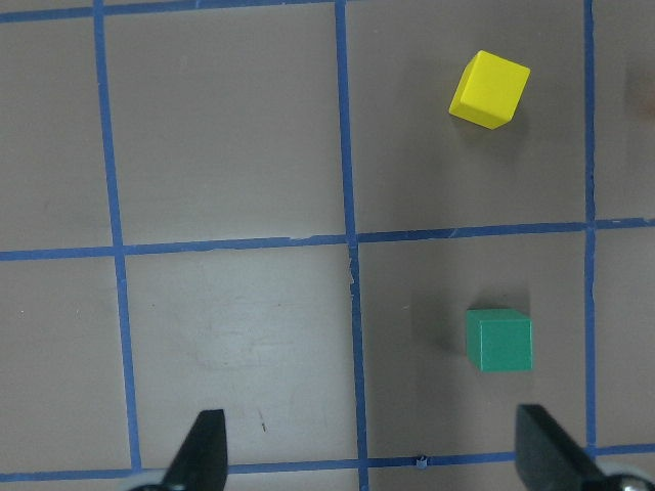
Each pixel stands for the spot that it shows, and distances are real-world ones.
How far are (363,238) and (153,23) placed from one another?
11.39 inches

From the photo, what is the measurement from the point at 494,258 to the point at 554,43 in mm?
213

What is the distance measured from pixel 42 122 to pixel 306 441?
417mm

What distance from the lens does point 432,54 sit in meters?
0.458

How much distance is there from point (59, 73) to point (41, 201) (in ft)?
0.414

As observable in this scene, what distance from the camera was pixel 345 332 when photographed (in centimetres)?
49.0

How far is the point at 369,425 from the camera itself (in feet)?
1.643

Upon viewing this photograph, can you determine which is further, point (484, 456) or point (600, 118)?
point (484, 456)

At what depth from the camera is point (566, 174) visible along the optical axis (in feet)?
1.545

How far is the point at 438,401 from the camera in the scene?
1.632 ft

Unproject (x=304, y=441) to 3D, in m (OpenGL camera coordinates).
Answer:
(-0.033, -0.207, -0.503)

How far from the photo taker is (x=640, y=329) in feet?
1.602

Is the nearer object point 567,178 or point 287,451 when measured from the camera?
point 567,178

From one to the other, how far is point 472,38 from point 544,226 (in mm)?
196

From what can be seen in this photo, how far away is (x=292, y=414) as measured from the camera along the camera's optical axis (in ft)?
1.640

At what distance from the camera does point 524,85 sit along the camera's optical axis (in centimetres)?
41.7

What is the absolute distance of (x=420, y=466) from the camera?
50.3 cm

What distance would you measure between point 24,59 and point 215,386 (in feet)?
1.220

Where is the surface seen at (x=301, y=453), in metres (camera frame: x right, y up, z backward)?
(-0.036, -0.221, -0.505)

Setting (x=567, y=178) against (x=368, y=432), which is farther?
(x=368, y=432)

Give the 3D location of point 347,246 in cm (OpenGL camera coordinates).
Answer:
(1.2, -0.1, -48.1)
